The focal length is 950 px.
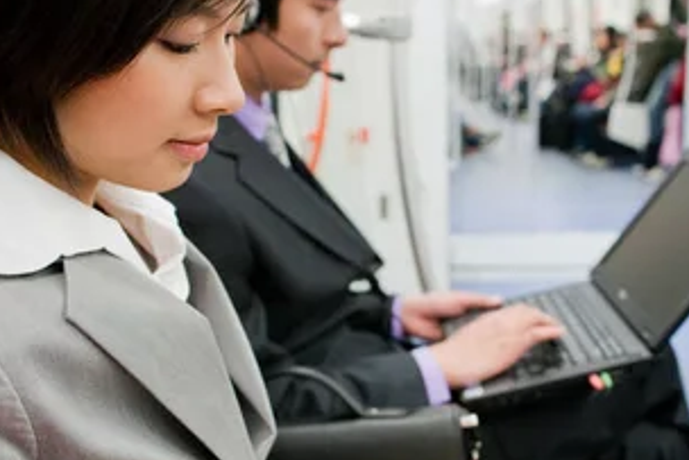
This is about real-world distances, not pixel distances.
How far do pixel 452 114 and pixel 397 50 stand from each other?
97.1 inches

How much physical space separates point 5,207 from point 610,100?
4.78m

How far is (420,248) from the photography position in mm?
2110

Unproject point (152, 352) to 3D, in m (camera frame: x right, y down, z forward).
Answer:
(-0.13, 0.09, 0.68)

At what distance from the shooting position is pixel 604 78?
16.5 feet

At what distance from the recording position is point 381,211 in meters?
4.08

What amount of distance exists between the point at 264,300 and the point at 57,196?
683 millimetres

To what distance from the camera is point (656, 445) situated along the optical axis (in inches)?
60.1

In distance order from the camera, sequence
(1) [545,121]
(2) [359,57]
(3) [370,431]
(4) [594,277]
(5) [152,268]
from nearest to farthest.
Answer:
(5) [152,268] → (3) [370,431] → (4) [594,277] → (2) [359,57] → (1) [545,121]

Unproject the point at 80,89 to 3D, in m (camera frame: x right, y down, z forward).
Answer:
(-0.17, -0.09, 0.65)

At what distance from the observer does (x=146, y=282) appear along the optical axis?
0.71 metres

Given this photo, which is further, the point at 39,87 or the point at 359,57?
the point at 359,57

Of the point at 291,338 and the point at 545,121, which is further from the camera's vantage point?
the point at 545,121

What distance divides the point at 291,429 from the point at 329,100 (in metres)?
2.79

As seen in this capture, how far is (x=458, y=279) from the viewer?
15.3ft

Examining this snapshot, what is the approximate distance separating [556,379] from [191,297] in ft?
2.04

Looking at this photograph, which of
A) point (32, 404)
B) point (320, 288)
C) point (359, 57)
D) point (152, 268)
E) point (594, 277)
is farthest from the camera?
point (359, 57)

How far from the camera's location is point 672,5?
15.6 ft

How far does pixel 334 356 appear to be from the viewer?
1430 mm

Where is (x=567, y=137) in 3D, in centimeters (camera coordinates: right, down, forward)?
(122, -51, 519)

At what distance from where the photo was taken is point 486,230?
492 centimetres

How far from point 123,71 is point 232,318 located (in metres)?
0.30

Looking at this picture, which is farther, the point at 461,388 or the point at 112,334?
the point at 461,388
